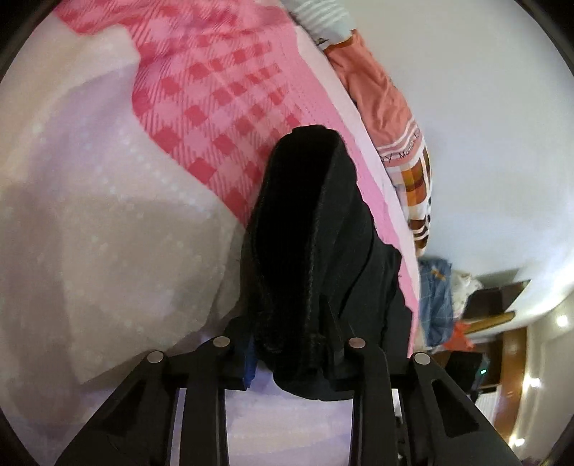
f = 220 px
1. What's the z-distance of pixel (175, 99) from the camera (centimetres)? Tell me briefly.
From where the picture was taken, pixel (175, 99) is about 8.9 cm away.
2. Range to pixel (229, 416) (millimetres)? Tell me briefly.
Pixel (229, 416) lies at roughly 84 mm from the camera.
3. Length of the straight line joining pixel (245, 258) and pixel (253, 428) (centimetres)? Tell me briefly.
The Euclidean distance from pixel (245, 258) to pixel (253, 428) measures 10.3 cm.
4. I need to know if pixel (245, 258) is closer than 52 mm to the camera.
no
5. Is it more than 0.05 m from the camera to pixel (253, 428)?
yes
